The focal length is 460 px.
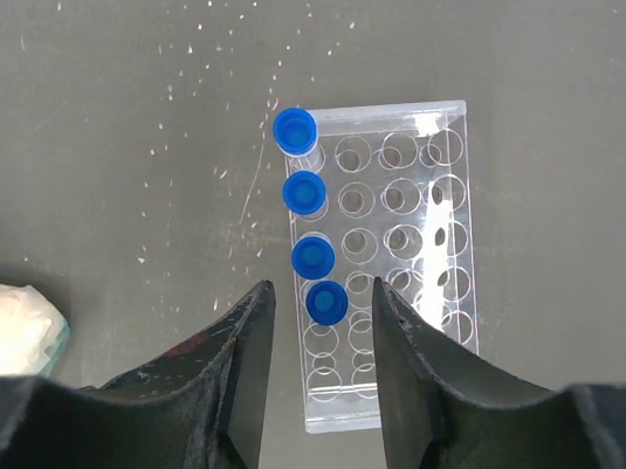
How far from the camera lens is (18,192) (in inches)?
8.81

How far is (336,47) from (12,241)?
181mm

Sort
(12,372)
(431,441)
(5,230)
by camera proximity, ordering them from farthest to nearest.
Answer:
(5,230), (12,372), (431,441)

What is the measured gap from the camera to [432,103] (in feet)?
0.712

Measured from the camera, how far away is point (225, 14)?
217 mm

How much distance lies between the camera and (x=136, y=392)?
6.7 cm

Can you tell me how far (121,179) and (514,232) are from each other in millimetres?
192

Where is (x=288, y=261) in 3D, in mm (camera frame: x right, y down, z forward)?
(-12, 13, 223)

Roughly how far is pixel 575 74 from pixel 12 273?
289 millimetres

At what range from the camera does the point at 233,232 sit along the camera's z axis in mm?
222

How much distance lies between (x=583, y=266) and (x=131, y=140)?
0.748 feet

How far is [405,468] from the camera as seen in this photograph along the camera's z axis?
87 mm

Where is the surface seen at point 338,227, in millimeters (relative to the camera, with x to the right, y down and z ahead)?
(13, -3, 221)

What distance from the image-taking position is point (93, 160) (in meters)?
0.222

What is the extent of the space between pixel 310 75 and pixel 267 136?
3.6cm

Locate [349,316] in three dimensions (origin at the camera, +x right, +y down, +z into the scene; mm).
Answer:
(18, 40, 223)

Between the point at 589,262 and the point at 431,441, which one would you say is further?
the point at 589,262

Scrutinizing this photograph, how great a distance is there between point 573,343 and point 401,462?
0.571ft

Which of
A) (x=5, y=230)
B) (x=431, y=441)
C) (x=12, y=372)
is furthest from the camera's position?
(x=5, y=230)

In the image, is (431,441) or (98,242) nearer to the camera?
(431,441)

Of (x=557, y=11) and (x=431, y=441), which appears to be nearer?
(x=431, y=441)

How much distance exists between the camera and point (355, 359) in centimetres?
22.4

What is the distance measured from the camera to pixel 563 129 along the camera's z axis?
0.216 metres
